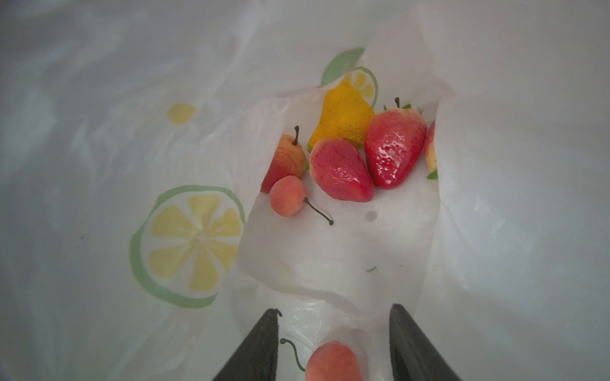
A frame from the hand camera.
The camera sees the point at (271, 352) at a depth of 0.081 m.
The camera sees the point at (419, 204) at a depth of 0.185 m.
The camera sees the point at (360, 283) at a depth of 0.175 m.
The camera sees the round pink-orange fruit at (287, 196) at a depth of 0.210 m.
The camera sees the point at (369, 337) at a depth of 0.154 m.
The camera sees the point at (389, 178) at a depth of 0.192 m.
